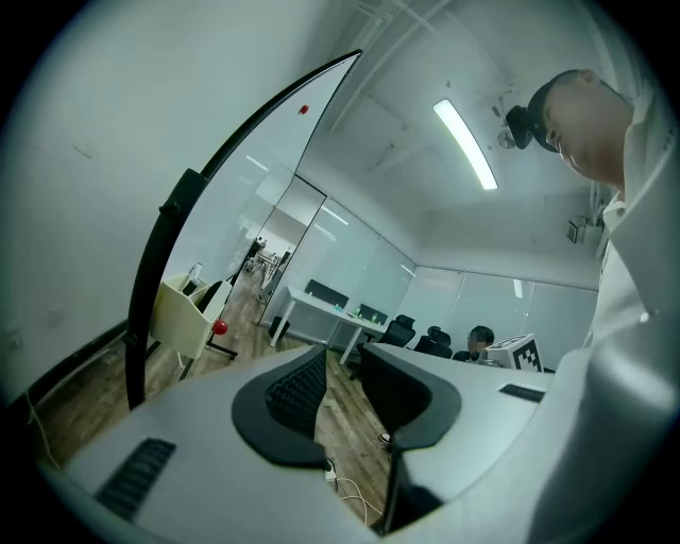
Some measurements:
* **point (358,287) depth (from camera) (meters):** 2.76
* **point (359,134) depth from viewpoint (meters):** 2.15
* **distant one of point (252,351), point (471,179):** point (471,179)
* **closest between point (221,274) and point (337,245):** point (221,274)
* **Euclidean point (471,179)–point (334,234) (meters):** 2.38
* **sensor-to-point (334,234) distance (meters):** 2.52
* **point (221,274) ↔ point (337,245) distance (meters):** 2.03
